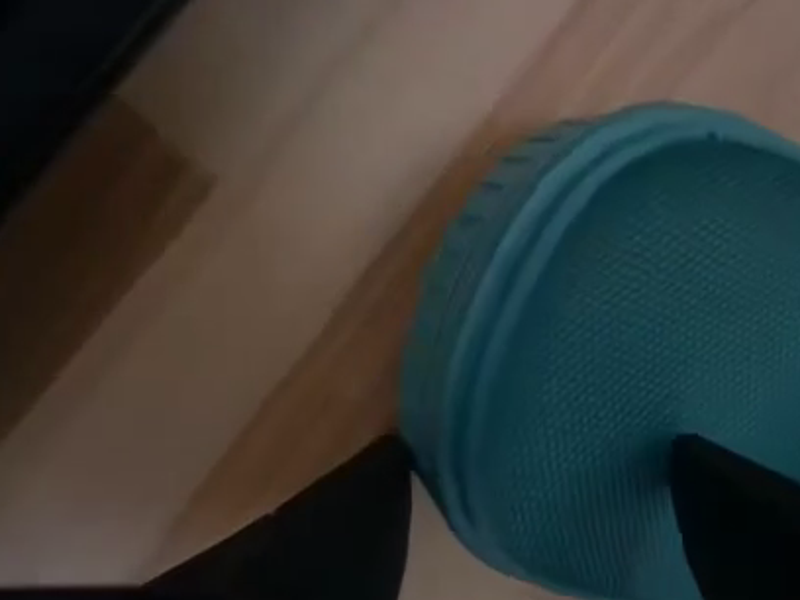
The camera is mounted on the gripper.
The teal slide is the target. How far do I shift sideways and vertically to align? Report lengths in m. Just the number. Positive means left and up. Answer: [-0.022, 0.032]
